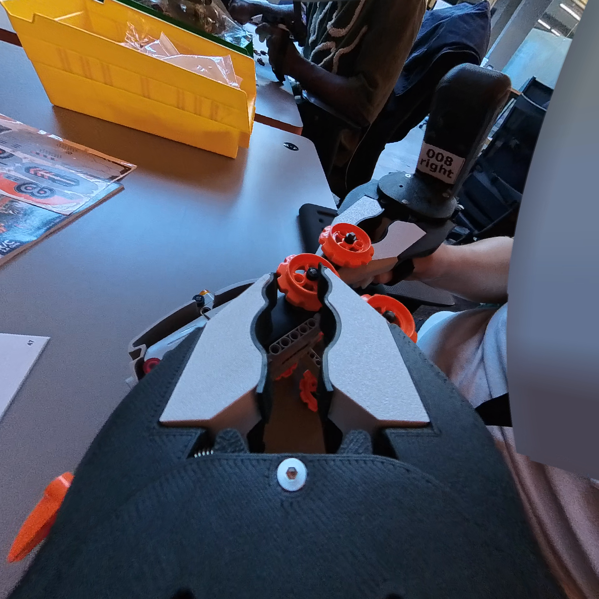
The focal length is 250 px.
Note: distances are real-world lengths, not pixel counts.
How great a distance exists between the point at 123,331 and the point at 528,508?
390 millimetres

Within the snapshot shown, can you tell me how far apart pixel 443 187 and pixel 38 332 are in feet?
1.185

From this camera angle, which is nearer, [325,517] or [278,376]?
[325,517]

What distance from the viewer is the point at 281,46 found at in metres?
0.790

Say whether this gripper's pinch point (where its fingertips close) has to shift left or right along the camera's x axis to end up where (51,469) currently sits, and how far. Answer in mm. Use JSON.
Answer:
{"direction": "left", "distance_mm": 151}

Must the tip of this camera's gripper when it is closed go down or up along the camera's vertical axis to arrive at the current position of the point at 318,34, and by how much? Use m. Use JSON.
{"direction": "up", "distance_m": 0.866}

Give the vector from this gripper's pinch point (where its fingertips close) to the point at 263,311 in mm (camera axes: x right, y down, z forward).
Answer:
(-14, 19, -50)

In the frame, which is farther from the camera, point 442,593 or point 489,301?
point 489,301

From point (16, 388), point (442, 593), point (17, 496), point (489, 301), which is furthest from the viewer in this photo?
point (489, 301)

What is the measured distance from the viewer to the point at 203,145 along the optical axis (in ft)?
1.372

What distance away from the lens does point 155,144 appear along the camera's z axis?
392mm

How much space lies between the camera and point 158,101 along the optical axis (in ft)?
1.199

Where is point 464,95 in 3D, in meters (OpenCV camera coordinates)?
(0.111, -0.138, 0.170)

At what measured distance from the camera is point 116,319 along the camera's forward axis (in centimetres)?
21.7

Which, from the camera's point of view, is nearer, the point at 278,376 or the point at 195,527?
the point at 195,527

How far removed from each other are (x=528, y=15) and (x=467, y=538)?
25.508 ft

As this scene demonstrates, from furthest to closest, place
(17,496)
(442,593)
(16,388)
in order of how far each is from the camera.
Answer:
(16,388) → (17,496) → (442,593)

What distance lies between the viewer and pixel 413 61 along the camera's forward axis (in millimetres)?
876

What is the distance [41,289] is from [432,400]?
0.966 feet

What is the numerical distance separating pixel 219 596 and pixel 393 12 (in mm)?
1039

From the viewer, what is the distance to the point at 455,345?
298 mm

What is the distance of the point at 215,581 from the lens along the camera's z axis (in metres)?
0.038

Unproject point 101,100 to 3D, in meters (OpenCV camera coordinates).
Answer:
(-0.286, -0.288, 0.363)

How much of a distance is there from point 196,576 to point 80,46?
0.521 meters

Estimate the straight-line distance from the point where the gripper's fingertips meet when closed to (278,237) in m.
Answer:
0.217

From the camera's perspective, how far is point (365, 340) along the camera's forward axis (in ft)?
0.288

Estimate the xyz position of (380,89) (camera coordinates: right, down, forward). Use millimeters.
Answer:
(244, -630, 755)
